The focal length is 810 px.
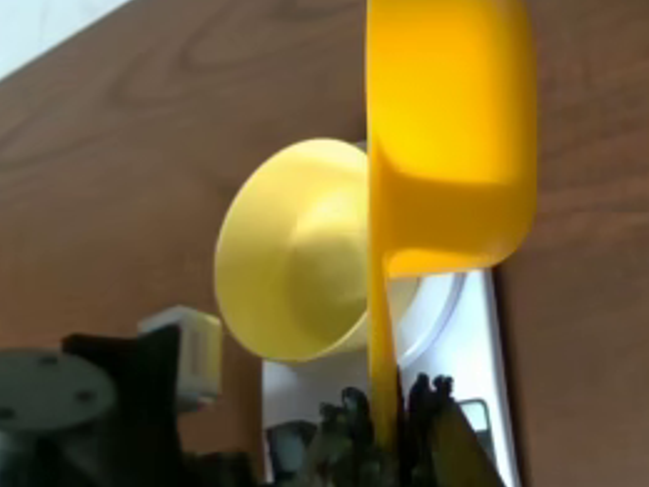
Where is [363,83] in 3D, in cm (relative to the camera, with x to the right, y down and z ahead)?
(2.7, -10.8, 54.1)

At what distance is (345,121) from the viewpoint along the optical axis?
542 mm

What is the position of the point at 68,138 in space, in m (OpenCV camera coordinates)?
(-0.233, -0.097, 0.749)

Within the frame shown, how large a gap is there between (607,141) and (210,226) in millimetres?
295

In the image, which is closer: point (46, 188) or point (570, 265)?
point (570, 265)

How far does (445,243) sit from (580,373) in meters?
0.32

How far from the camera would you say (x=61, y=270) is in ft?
2.29

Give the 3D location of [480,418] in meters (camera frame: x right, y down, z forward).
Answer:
(0.077, 0.085, 0.403)

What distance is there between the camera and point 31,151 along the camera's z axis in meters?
0.78

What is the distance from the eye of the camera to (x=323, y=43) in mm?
575

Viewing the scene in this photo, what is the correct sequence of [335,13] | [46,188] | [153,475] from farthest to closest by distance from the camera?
[46,188] → [335,13] → [153,475]

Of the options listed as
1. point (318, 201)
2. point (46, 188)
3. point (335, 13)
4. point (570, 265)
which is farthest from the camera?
point (46, 188)

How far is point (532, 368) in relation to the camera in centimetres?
41.5

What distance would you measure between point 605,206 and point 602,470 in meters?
0.13

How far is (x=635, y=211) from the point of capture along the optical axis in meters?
0.40

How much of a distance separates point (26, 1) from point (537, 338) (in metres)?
0.57

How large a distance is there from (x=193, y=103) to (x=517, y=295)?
33.2 cm

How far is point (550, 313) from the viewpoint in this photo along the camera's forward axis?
416 mm

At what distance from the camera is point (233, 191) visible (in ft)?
1.94

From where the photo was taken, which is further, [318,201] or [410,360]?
[318,201]

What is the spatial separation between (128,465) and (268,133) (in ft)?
1.04

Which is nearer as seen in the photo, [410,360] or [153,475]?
[153,475]

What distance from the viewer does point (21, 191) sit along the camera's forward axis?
77.6 centimetres
